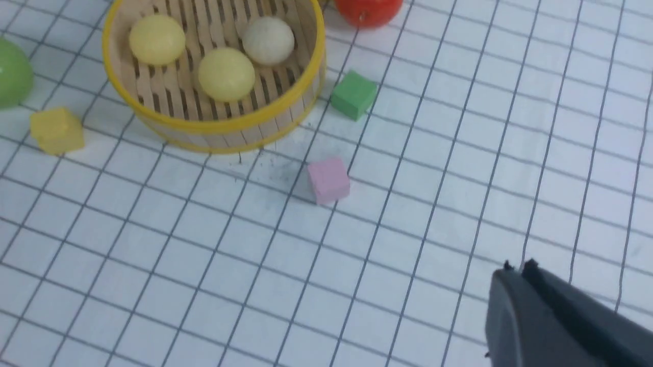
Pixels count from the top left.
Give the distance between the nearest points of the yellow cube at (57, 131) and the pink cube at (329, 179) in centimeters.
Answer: 24.0
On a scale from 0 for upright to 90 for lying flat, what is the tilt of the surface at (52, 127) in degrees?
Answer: 88
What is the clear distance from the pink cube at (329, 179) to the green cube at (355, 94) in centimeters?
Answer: 6.1
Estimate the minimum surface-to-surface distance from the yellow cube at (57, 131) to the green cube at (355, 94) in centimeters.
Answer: 26.0
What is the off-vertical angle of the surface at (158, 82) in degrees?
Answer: 87
